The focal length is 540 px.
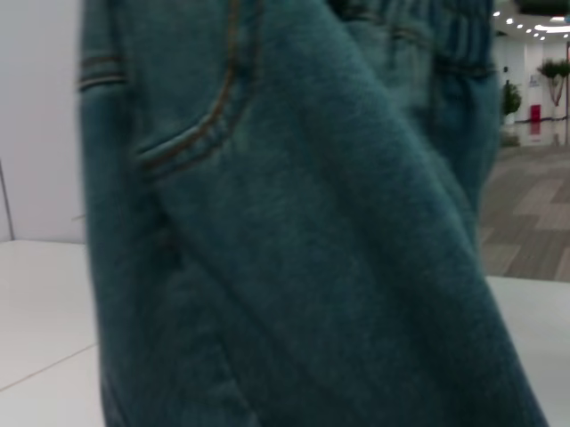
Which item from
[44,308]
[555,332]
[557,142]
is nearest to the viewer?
[555,332]

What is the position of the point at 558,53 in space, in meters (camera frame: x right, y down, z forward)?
(2.021, -1.181, 3.959)

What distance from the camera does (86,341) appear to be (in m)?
0.529

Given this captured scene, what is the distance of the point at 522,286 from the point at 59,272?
0.617 meters

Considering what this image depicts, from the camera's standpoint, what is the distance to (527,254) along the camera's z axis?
235.7 cm

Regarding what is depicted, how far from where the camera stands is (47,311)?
627 mm

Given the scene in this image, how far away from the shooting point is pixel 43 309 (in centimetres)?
64.0

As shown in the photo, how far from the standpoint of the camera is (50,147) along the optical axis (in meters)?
0.951

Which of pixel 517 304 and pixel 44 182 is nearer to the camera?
pixel 517 304

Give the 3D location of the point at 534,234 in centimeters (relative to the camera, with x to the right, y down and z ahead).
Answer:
(122.4, 8.5, 262.3)

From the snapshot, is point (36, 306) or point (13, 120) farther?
point (13, 120)

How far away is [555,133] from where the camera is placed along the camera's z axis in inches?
160.39

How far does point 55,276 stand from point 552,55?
4.134 metres

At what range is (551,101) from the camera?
403.9 cm

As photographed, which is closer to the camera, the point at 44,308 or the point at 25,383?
the point at 25,383

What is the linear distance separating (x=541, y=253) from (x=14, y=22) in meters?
2.176

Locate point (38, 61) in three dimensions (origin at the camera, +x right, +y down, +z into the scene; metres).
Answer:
(-0.403, -0.260, 0.919)

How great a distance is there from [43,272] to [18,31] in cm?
42.1

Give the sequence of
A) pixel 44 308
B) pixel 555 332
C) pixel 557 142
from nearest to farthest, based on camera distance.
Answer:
pixel 555 332 → pixel 44 308 → pixel 557 142

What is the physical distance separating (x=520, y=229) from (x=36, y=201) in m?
2.400

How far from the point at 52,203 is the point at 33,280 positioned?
0.801 feet

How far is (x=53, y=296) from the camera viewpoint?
684mm

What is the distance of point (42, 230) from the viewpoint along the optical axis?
1006 mm
